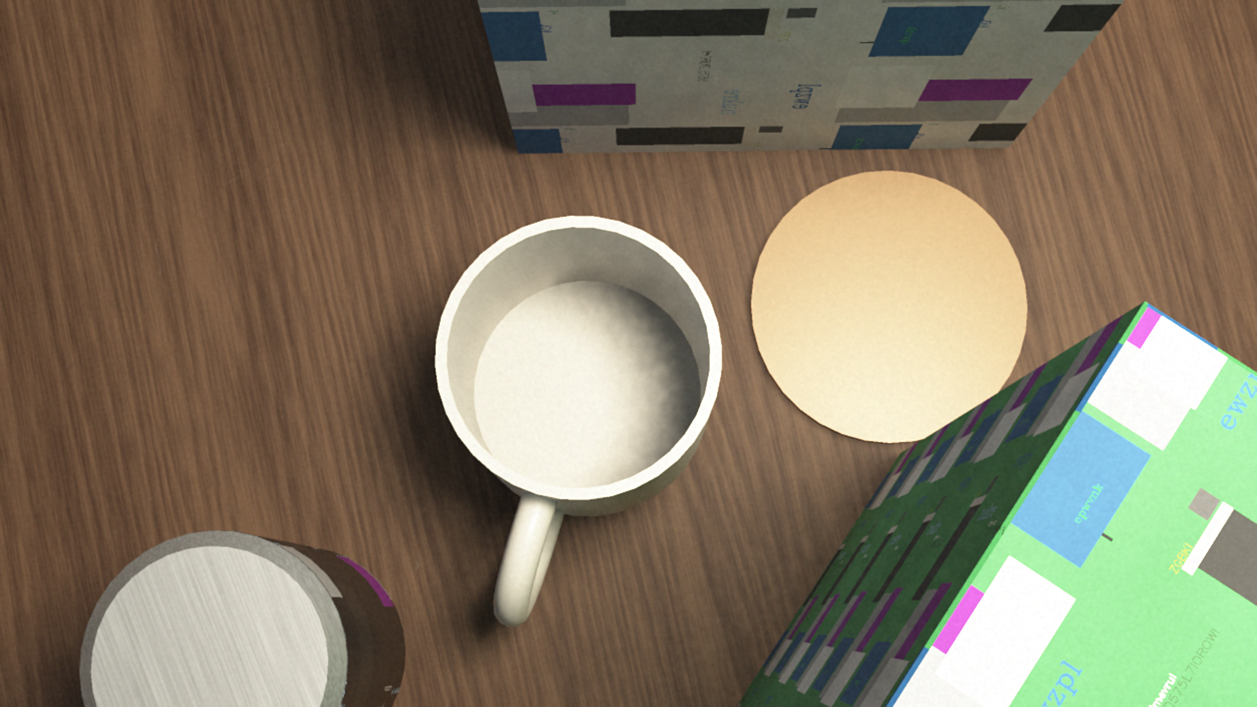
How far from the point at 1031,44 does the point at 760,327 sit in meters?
0.137

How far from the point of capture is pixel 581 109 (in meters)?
0.541

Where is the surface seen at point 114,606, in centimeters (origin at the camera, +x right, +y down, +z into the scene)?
(-12.6, 6.2, 45.3)

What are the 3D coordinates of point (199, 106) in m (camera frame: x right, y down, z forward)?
(-0.138, -0.080, 0.596)

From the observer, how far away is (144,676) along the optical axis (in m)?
0.451

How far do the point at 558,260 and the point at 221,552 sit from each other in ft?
0.469

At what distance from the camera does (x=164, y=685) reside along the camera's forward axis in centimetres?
45.0

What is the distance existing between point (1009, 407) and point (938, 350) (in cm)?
19.9

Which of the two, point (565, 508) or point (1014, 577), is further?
point (565, 508)

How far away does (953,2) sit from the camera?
17.70 inches

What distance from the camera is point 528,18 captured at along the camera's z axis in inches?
18.03

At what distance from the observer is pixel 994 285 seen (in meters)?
0.582

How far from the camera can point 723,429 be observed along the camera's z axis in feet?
1.905

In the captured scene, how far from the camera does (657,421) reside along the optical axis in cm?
57.7

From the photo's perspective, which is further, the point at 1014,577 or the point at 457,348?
the point at 457,348

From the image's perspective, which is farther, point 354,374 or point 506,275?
point 354,374

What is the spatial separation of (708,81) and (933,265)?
0.368ft
